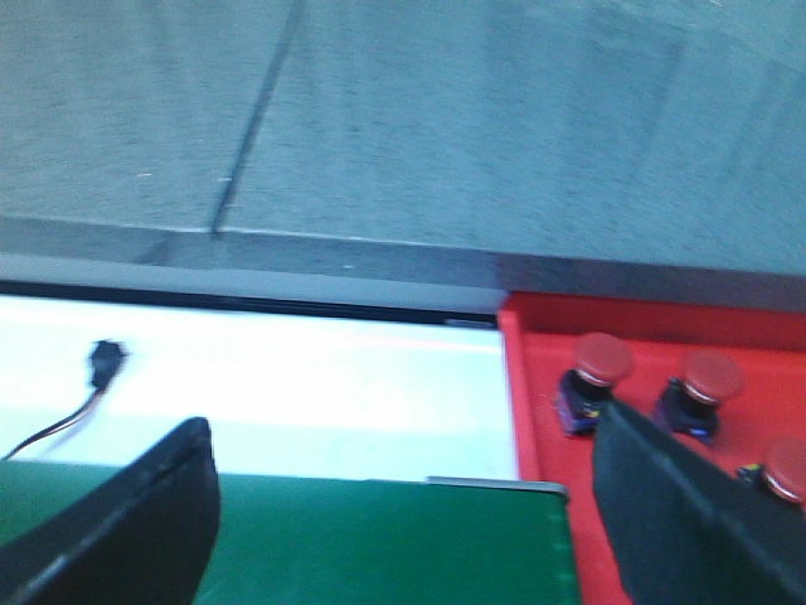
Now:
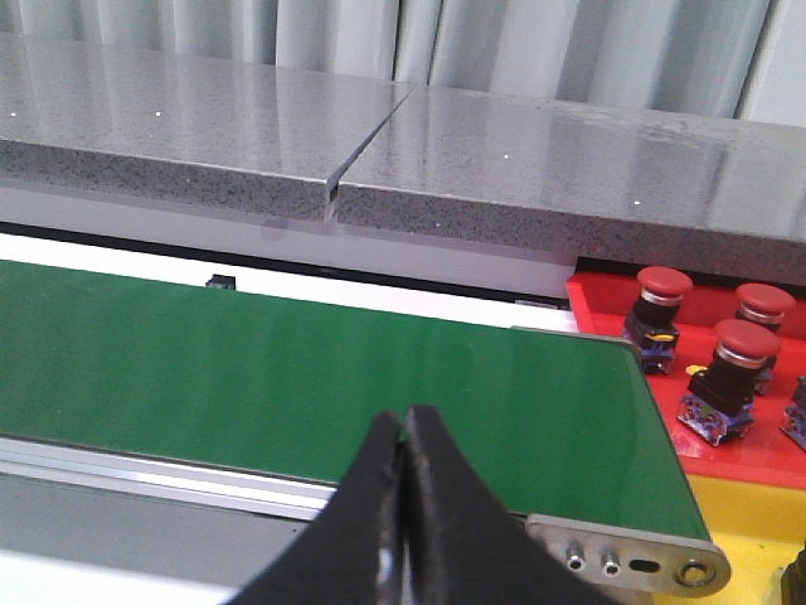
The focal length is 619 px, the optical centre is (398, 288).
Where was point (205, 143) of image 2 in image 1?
[52, 157]
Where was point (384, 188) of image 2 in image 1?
[278, 232]
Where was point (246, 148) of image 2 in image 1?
[104, 162]
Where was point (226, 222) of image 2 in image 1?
[97, 265]
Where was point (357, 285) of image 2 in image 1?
[266, 319]
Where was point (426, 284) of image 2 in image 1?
[345, 309]
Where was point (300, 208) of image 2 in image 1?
[181, 257]
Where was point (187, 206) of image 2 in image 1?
[44, 253]
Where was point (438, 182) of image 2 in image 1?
[346, 205]
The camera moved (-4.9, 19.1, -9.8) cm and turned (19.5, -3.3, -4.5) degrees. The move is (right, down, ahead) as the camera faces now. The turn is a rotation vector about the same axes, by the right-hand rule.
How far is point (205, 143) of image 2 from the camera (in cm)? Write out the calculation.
Match in image 1: (52, 157)
Lens distortion: small
With the camera's turn undone = (52, 157) rotated by (-19.5, 3.3, 4.5) degrees = (106, 346)
Parallax in y = 346 − 143 = 203 px
Pixels from centre = 346 − 288 = 58 px
Depth = (focal length × move down − pixels from centre × move ahead) / parallax = (619 × 19.1 − 58 × (-9.8)) / 203 = (11822.9 − (-568.4)) / 203 = 12391.3 / 203 = 61.0 cm
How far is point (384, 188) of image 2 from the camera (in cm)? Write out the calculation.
Match in image 1: (278, 232)
Lens distortion: small
With the camera's turn undone = (278, 232) rotated by (-19.5, 3.3, 4.5) degrees = (309, 437)
Parallax in y = 437 − 188 = 249 px
Pixels from centre = 437 − 288 = 149 px
Depth = (focal length × move down − pixels from centre × move ahead) / parallax = (619 × 19.1 − 149 × (-9.8)) / 249 = (11822.9 − (-1460.2)) / 249 = 13283.1 / 249 = 53.3 cm
